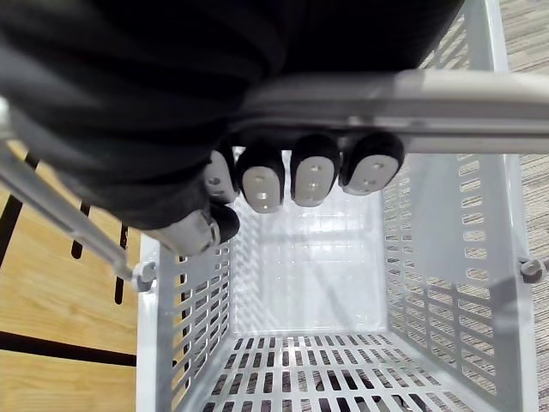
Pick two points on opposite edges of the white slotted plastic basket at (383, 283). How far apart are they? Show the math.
True size ≈ 23.0 cm
Endpoints: (157, 283), (521, 283)
Apparent size = 521 - 157 = 364 px
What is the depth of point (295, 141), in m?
0.083
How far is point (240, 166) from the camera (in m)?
0.084
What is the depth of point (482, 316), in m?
0.189
